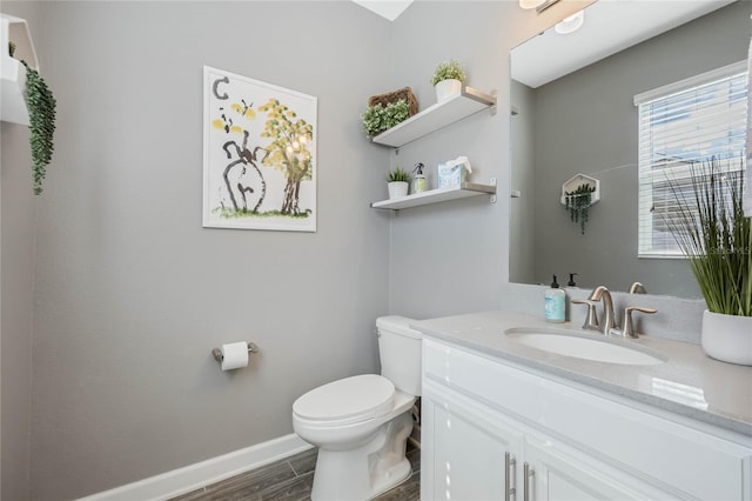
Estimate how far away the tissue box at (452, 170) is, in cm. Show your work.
Edge pixels: (437, 172), (472, 172)
True span: about 17.4 cm
Span in the image = 472 - 437 = 35 px
Focal length: about 330 px
Depth = focal length * true span / span in the image = 330 * 17.4 / 35 = 164.1 cm
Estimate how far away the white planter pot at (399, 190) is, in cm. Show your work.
Edge pixels: (387, 190), (408, 190)
True span: about 12.7 cm
Span in the image = 408 - 387 = 21 px
Depth = focal length * true span / span in the image = 330 * 12.7 / 21 = 199.6 cm
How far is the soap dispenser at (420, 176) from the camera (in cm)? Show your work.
Edge pixels: (420, 162), (419, 192)
True span: about 18.1 cm
Span in the image = sqrt((420 - 419)^2 + (192 - 162)^2) = 30 px
Depth = focal length * true span / span in the image = 330 * 18.1 / 30 = 199.1 cm
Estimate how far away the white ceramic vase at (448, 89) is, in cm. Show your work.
Edge pixels: (434, 87), (462, 87)
True span: about 13.8 cm
Span in the image = 462 - 434 = 28 px
Depth = focal length * true span / span in the image = 330 * 13.8 / 28 = 162.6 cm
